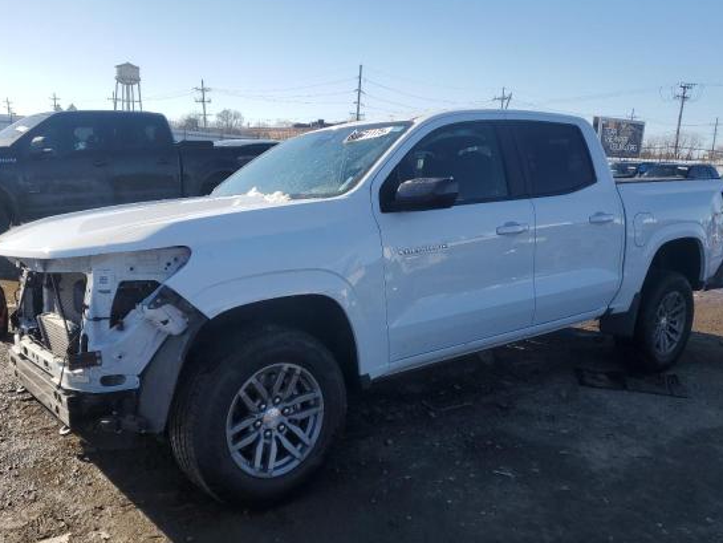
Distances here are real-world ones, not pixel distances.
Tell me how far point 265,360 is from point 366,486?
3.16 feet

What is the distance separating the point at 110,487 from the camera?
10.9 ft

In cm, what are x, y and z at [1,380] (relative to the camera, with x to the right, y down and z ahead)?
(-267, 81, 465)

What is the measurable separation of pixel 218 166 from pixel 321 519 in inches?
327

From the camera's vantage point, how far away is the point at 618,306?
4.92m

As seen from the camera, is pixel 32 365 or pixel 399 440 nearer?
pixel 32 365

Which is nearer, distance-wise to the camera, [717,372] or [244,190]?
[244,190]

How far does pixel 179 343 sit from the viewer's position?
9.17 feet

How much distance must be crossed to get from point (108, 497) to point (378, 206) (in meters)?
2.06

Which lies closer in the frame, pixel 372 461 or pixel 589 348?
pixel 372 461

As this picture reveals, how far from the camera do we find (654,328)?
5.13m

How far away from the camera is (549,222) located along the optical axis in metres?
4.24

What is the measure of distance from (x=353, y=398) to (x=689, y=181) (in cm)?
340

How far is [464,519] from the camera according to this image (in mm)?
3110

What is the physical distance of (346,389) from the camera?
3774 mm

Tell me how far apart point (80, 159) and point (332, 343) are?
24.6 ft

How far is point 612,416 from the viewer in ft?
14.6

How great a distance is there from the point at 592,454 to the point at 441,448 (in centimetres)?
91

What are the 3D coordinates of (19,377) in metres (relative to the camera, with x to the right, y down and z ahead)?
(-1.82, 0.56, 3.34)

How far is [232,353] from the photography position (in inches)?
115

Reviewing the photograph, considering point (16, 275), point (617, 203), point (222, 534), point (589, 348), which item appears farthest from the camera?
point (16, 275)

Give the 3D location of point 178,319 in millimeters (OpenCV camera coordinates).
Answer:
(-802, 209, 2766)

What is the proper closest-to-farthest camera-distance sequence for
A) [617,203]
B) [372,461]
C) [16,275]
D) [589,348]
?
[372,461]
[617,203]
[589,348]
[16,275]
